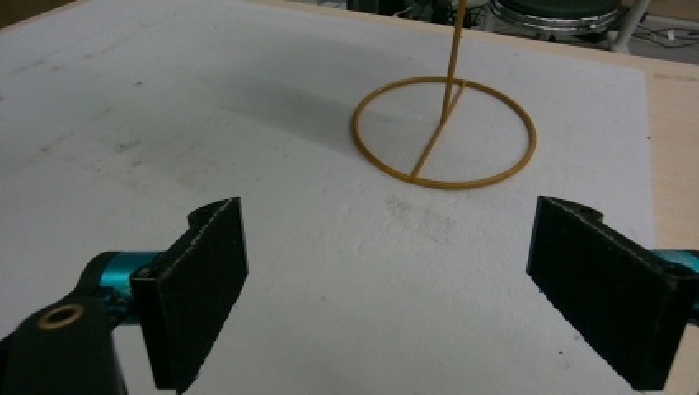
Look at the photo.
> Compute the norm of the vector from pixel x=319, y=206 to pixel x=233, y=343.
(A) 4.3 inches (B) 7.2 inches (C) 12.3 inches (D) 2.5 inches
(A) 4.3 inches
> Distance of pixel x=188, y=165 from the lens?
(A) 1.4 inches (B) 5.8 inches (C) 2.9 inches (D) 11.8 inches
(D) 11.8 inches
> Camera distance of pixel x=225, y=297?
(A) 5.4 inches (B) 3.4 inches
(B) 3.4 inches
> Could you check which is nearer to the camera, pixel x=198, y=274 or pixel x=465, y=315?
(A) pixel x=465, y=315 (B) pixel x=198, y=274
(B) pixel x=198, y=274
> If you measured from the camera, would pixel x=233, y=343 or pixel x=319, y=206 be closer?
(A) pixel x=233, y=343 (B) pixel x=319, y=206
(A) pixel x=233, y=343
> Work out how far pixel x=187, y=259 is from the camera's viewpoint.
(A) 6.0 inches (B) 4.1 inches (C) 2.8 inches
(C) 2.8 inches
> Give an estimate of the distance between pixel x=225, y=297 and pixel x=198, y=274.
0.6 inches
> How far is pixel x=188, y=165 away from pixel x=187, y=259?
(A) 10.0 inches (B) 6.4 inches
(A) 10.0 inches
